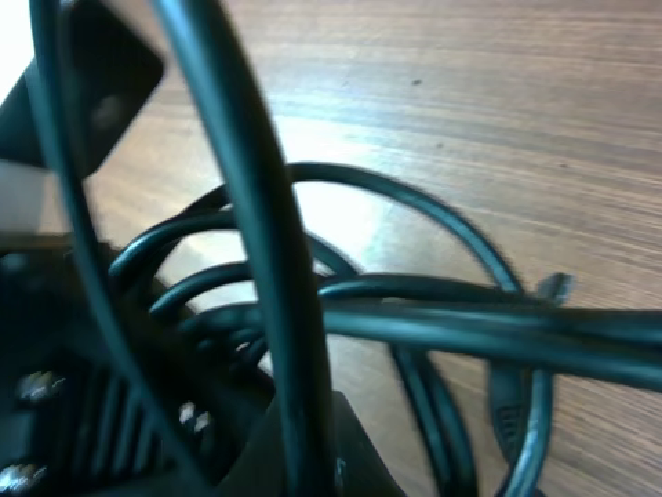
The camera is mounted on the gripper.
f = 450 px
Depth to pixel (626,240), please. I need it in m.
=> Pixel (626,240) sits about 0.256 meters away.
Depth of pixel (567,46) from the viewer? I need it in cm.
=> I'd estimate 29.2 centimeters.
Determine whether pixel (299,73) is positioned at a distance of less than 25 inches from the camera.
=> yes
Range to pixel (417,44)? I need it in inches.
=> Approximately 13.2 inches.
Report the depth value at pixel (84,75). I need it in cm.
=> About 9.6 centimeters from the camera.
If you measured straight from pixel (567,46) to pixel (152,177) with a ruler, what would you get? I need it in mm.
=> ~354 millimeters
